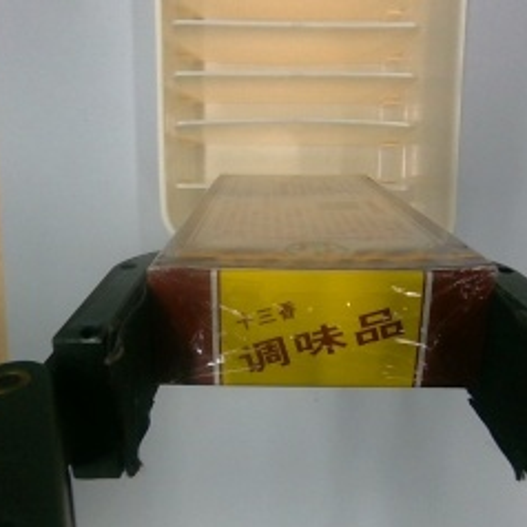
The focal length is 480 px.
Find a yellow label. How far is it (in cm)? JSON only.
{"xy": [317, 326], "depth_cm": 8.3}
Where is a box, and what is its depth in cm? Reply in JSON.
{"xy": [317, 291], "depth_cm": 8.1}
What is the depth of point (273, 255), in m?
0.088
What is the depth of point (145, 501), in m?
0.352
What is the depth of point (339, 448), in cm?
34.3
